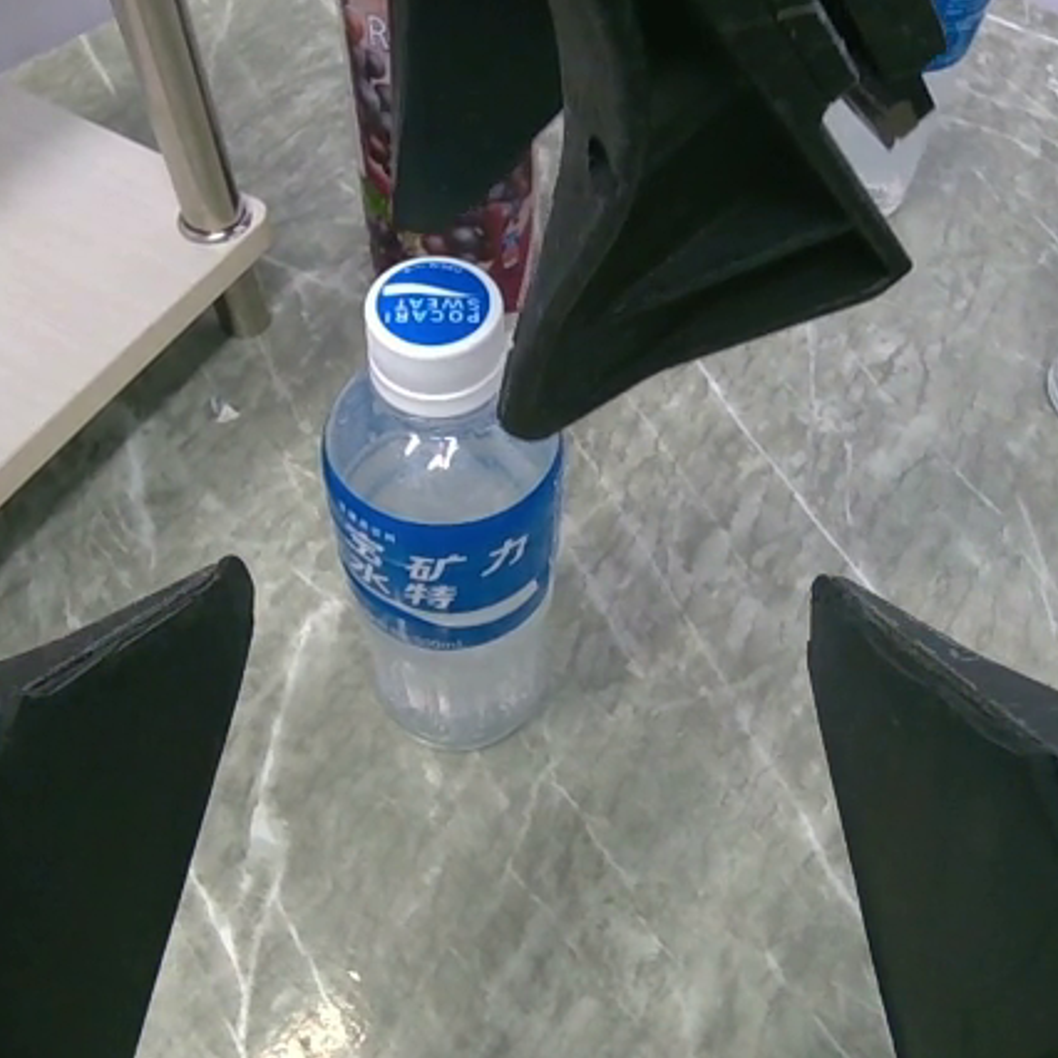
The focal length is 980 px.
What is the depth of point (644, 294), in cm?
16.3
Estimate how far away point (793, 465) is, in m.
0.444
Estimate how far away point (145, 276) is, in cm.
39.6
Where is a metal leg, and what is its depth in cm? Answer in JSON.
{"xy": [175, 93], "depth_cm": 35.5}
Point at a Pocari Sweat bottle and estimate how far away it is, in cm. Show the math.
Position in the image: (445, 502)
Opposite edges: (331, 504), (560, 504)
Span in the image = 560 − 331 = 229 px
Actual span ≈ 5.7 cm
Distance = focal length × actual span / span in the image = 980 × 5.7 / 229 = 24.4 cm
